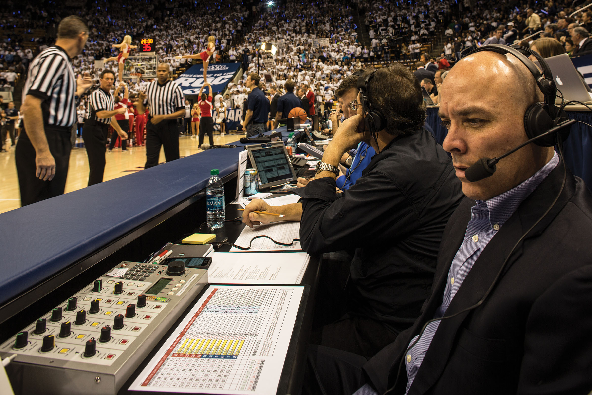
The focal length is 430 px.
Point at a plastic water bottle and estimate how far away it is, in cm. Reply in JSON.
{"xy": [215, 201], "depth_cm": 132.9}
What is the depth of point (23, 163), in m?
1.850
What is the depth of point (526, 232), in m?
0.624
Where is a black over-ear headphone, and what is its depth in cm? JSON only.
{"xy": [540, 109], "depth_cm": 65.4}
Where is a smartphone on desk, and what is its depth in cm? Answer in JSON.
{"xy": [192, 262], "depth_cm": 99.6}
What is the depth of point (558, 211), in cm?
62.0
